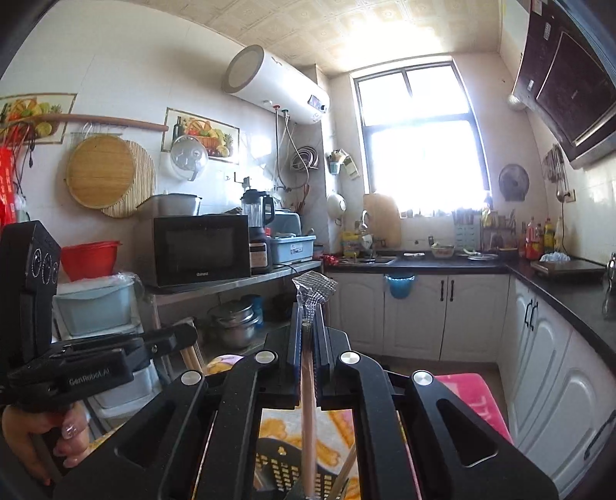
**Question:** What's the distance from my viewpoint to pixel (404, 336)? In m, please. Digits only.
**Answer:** 1.377

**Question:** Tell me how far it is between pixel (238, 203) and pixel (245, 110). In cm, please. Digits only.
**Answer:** 73.4

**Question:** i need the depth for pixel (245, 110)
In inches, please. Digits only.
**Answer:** 58.7

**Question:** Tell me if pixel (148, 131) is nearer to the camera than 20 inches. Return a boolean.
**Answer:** false

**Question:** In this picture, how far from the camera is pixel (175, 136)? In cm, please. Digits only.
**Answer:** 108.1

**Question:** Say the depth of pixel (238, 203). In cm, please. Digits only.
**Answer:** 151.1

